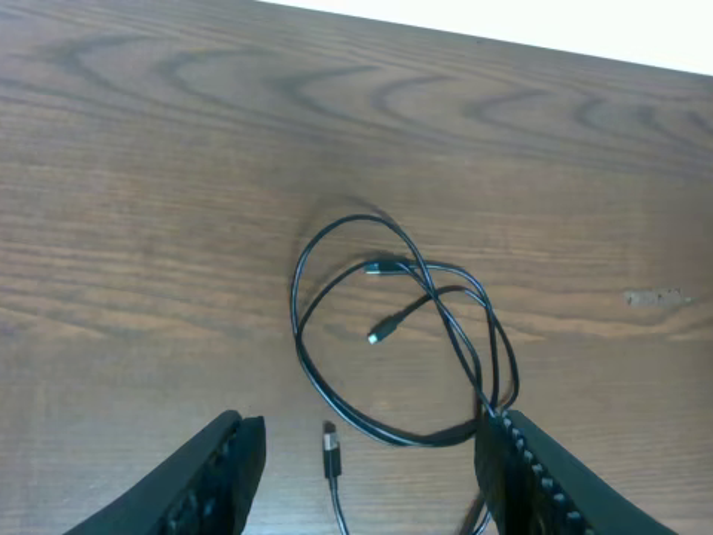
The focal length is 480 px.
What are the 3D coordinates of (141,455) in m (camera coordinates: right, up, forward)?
(-0.156, -0.137, 0.355)

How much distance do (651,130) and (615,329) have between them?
263 millimetres

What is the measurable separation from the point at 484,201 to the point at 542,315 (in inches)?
4.95

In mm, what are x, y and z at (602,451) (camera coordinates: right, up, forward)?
(222, -166, 426)

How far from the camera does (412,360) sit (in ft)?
1.367

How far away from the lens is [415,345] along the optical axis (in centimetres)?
42.1

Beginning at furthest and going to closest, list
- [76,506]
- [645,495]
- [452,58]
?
[452,58]
[645,495]
[76,506]

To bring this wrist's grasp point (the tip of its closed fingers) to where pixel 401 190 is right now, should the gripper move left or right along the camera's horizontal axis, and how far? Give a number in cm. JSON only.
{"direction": "right", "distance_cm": 4.2}

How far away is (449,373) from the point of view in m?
0.419

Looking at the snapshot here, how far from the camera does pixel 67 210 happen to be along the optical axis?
1.304ft

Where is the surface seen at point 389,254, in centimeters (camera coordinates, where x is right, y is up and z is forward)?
(3.1, 1.2, 44.3)

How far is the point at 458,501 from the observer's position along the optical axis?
388mm

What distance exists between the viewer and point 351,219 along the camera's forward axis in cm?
44.5

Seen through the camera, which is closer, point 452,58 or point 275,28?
point 275,28

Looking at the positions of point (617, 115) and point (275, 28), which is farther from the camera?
point (617, 115)

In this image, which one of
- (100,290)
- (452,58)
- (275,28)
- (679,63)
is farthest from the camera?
(679,63)

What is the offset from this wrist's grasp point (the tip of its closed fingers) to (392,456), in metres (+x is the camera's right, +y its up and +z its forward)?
(0.027, -0.119, 0.294)

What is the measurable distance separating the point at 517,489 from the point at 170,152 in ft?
1.386

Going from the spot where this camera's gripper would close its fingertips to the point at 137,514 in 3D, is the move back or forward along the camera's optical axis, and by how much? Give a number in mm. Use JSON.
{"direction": "back", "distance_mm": 36}

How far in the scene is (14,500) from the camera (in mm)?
332

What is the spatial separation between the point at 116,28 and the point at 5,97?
0.379 feet

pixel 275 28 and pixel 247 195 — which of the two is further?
pixel 275 28

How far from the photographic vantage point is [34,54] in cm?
43.4

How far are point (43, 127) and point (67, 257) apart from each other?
0.121 m

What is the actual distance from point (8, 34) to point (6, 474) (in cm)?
36.8

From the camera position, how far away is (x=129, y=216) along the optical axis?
1.333ft

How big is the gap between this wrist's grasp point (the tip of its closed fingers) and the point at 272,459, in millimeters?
306
